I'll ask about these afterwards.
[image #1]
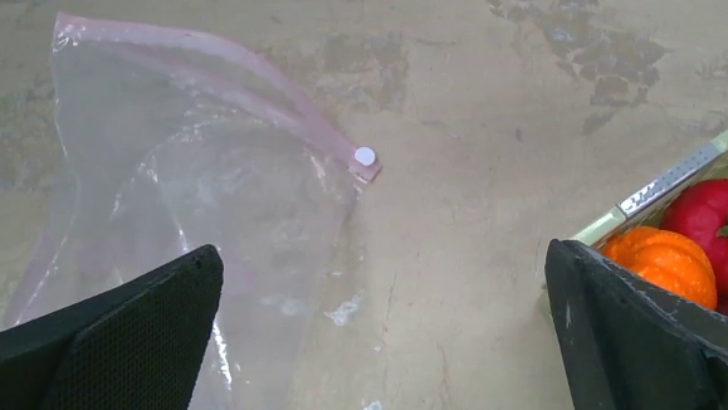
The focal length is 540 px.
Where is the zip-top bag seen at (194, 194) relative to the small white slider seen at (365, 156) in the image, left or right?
left
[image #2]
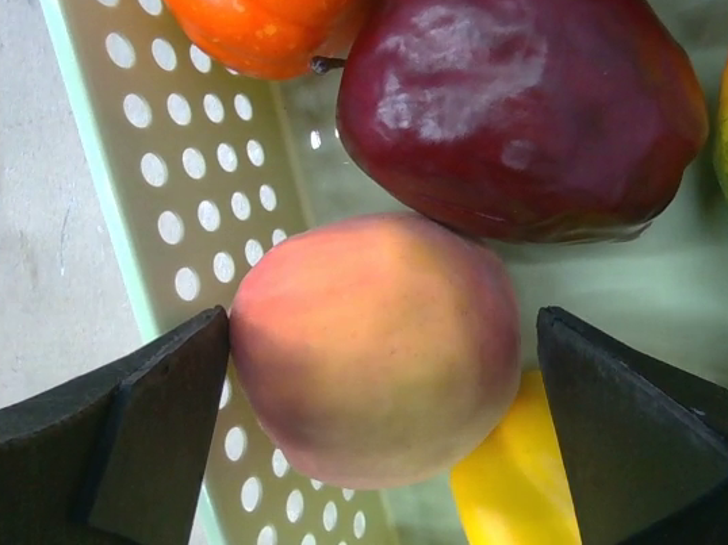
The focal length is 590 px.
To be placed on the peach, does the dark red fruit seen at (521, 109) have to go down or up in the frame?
down
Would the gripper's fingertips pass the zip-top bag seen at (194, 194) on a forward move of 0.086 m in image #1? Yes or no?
no
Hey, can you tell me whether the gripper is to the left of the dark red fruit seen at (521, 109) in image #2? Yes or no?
yes
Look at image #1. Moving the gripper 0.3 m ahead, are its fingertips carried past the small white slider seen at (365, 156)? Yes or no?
yes
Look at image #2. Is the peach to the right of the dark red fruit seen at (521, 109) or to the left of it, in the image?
left
